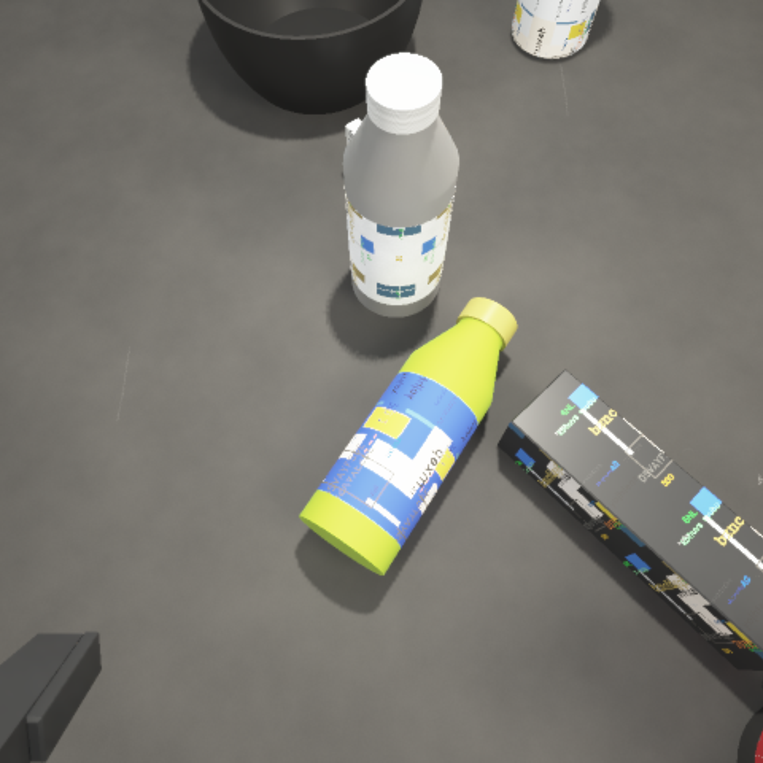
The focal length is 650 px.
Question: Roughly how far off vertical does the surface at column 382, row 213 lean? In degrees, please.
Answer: ~0°

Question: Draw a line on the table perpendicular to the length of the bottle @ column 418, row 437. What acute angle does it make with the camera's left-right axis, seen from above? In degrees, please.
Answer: ~33°

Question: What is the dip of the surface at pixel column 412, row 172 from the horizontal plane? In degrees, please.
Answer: ~65°

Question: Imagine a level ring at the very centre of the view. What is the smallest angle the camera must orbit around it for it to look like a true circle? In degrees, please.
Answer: ~23°

